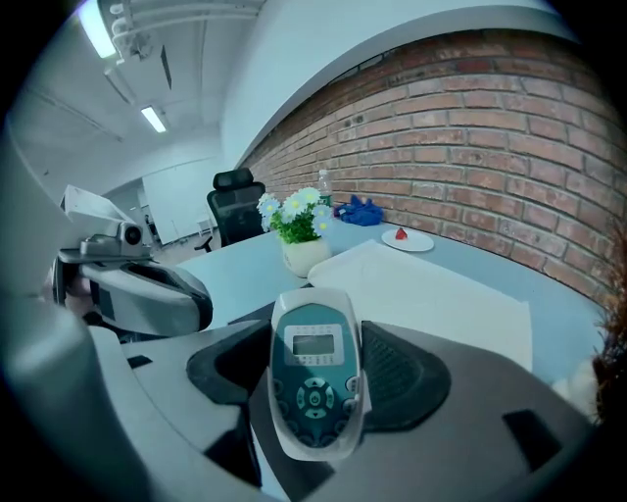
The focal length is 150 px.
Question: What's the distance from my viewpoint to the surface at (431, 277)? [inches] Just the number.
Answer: 6.0

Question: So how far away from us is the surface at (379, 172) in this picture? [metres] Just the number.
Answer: 0.531

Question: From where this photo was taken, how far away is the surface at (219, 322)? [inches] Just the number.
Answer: 8.5

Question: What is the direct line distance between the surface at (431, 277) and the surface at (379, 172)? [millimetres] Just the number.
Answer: 530

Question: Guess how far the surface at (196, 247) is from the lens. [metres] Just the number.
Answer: 0.836

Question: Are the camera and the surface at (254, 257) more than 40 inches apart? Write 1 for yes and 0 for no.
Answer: 0

